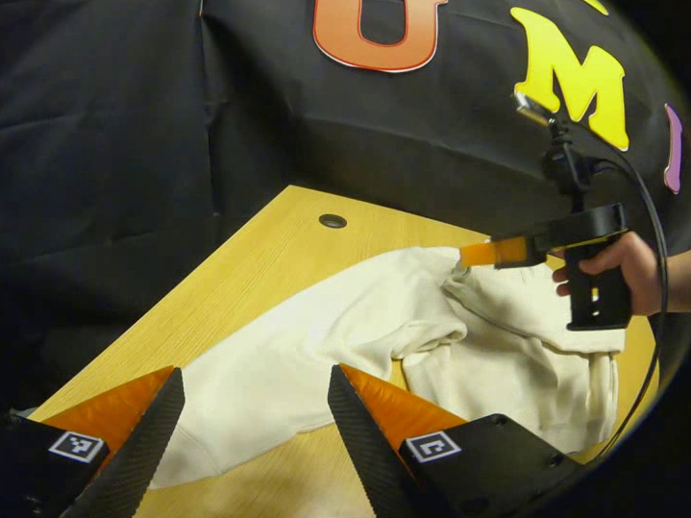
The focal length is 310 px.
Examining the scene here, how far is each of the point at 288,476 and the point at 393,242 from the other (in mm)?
449

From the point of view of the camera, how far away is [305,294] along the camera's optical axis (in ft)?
1.143

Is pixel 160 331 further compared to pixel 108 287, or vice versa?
pixel 108 287

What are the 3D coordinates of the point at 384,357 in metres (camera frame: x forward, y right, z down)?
(0.291, 0.043, 0.110)

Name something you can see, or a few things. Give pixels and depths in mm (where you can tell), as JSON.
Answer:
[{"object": "wooden table", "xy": [265, 268], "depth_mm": 406}, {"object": "cream-white garment", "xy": [323, 347], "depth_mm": 298}, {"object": "black cable", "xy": [653, 212]}]

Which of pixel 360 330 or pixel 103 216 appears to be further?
pixel 103 216

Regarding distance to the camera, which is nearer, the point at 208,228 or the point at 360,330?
the point at 360,330

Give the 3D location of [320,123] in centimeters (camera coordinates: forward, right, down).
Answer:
(62.6, -4.0, -34.1)

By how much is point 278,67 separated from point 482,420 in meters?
0.728

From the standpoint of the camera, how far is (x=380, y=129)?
0.605 metres

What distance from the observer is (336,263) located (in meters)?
0.457

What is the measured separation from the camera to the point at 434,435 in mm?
78

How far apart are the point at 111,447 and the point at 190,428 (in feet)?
0.573

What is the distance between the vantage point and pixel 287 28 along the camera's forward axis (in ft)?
1.591

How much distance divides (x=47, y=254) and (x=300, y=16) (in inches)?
34.50

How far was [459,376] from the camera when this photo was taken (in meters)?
0.293

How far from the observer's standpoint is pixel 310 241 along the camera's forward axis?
49.6 cm

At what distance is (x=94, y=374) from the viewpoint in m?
0.200
